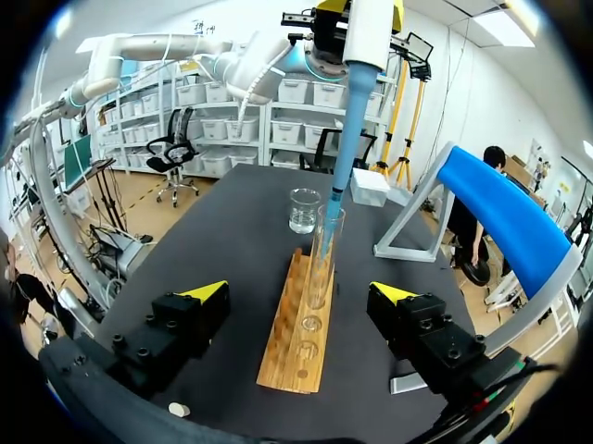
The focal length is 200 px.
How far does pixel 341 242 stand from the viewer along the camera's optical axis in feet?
1.387

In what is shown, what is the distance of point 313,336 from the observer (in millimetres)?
171

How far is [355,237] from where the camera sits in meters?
0.441

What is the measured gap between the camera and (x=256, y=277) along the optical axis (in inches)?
12.77

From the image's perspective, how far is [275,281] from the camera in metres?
0.323

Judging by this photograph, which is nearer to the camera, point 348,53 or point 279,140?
point 348,53

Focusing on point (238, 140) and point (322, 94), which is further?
point (238, 140)

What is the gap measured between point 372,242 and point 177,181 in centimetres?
214.7

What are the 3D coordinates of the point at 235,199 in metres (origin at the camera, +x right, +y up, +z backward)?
(-0.180, 0.047, -0.524)

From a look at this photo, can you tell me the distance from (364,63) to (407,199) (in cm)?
57.6

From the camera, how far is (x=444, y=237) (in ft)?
5.710

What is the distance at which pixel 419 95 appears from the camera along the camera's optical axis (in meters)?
1.360

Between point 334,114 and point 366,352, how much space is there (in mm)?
2096

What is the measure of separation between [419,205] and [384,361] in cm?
27.4

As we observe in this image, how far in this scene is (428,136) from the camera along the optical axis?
1927 millimetres

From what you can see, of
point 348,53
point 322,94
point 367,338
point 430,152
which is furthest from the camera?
point 430,152

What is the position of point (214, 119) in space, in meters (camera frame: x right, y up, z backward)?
(-0.902, 1.013, -1.735)
